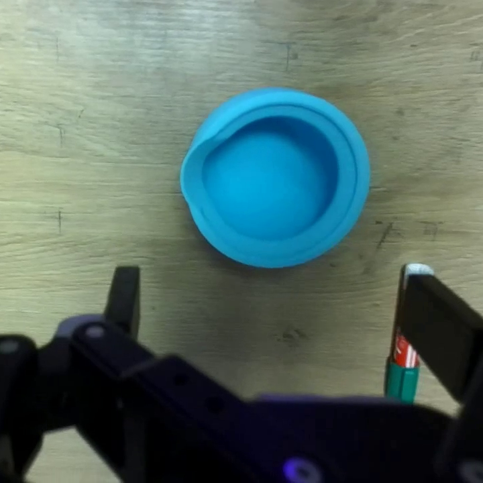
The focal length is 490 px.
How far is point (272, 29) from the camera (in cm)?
31.4
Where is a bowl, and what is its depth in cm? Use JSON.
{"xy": [276, 170], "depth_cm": 30.4}
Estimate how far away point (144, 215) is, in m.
0.359
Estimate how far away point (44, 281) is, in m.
0.380
